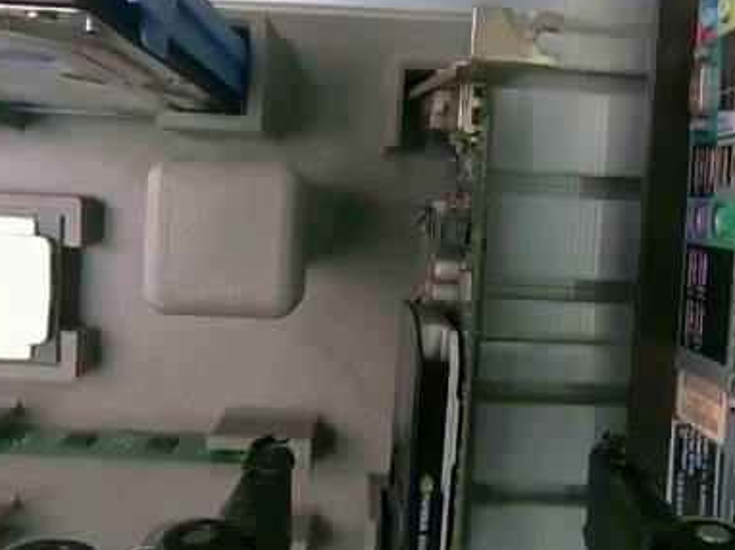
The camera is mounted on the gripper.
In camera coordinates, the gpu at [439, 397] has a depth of 207 mm.
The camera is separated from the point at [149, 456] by 265 mm.
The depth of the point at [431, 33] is 275 mm.
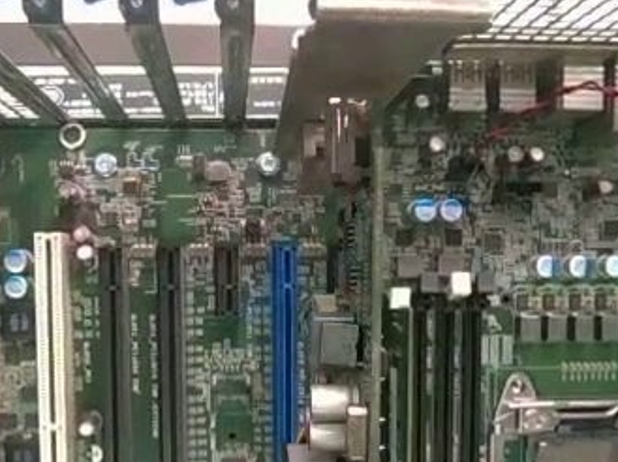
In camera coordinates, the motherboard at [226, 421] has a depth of 263 mm.
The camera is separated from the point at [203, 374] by 264 mm.
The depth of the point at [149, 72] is 203 mm.
